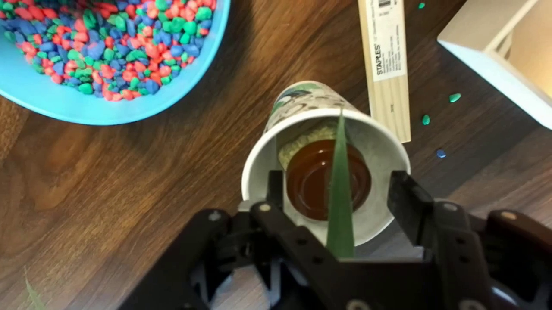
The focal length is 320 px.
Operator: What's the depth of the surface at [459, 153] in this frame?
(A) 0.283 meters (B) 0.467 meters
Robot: (A)
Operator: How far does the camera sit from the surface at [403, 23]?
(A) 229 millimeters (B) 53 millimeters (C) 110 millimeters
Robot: (A)
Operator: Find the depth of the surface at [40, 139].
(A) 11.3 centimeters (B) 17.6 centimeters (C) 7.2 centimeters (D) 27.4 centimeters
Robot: (D)
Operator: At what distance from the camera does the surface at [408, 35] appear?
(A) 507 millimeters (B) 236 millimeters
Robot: (B)
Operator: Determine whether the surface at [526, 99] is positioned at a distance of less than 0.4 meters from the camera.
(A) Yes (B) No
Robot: (A)
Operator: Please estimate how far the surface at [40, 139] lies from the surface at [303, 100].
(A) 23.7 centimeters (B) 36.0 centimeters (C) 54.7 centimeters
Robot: (A)
